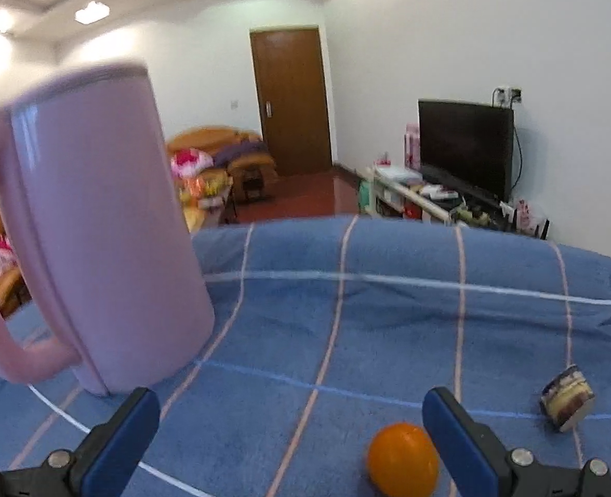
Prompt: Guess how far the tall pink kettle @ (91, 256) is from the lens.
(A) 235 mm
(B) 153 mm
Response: (B)

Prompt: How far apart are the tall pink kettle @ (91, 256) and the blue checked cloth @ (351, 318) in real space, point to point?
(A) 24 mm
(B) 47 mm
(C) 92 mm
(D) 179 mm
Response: (D)

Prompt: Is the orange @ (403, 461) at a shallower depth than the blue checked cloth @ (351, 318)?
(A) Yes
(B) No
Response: (A)

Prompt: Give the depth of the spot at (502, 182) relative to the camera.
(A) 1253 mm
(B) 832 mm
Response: (A)

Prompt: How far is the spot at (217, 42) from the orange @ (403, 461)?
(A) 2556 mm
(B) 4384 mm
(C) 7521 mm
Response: (B)

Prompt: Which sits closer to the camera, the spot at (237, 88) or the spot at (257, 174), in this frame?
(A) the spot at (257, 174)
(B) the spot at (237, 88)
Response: (A)

